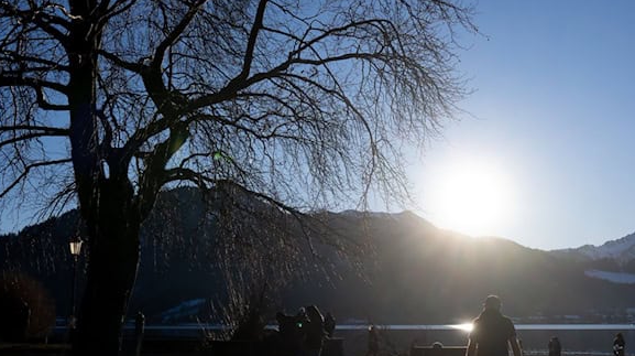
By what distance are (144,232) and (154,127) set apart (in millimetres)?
3451

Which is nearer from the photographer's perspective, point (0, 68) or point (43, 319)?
point (0, 68)

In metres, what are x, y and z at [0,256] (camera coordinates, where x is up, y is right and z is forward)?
(-1.36, -5.47, 13.78)

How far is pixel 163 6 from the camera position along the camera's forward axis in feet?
44.5

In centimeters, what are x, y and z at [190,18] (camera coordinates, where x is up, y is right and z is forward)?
(268, -211, 1315)

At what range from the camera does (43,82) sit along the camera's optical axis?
12834 mm

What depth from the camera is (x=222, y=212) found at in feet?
44.7

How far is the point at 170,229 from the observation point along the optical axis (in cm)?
1464

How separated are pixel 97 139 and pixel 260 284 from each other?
7.55 metres

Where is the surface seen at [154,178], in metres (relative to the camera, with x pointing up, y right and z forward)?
(0.00, -2.84, 13.74)

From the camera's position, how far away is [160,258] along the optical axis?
1550cm

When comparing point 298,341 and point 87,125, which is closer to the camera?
point 87,125

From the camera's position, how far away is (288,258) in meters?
14.8

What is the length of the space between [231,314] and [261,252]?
12504 mm

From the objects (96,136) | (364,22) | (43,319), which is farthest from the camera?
(43,319)

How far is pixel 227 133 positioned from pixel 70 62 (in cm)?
282

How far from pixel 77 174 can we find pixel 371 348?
27561 millimetres

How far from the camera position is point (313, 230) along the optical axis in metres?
14.6

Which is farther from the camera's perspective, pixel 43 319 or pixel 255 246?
pixel 43 319

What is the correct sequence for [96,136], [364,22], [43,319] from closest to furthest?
1. [96,136]
2. [364,22]
3. [43,319]

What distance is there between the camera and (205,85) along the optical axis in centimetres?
1338

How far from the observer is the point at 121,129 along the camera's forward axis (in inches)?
464

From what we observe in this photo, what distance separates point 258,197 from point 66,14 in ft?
15.3
